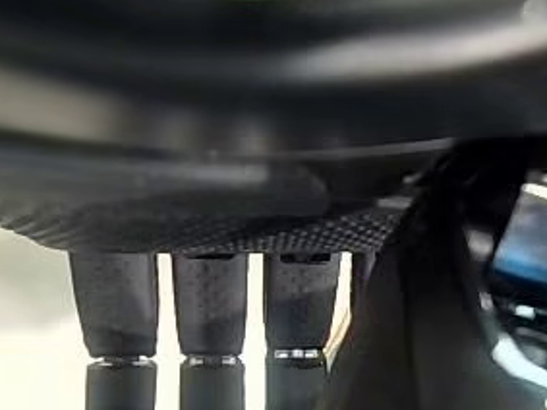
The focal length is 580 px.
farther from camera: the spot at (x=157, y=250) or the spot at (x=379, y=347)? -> the spot at (x=157, y=250)
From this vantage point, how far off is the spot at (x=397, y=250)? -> 67 millimeters
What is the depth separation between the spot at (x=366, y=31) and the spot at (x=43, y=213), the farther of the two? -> 22 millimeters
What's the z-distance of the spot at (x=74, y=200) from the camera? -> 65 millimeters
